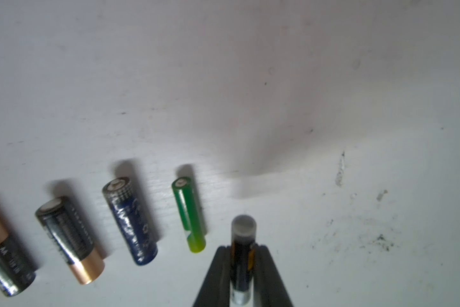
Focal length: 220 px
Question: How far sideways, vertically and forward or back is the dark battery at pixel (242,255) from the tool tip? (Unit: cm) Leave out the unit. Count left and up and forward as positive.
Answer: [-0.1, +1.0, -0.7]

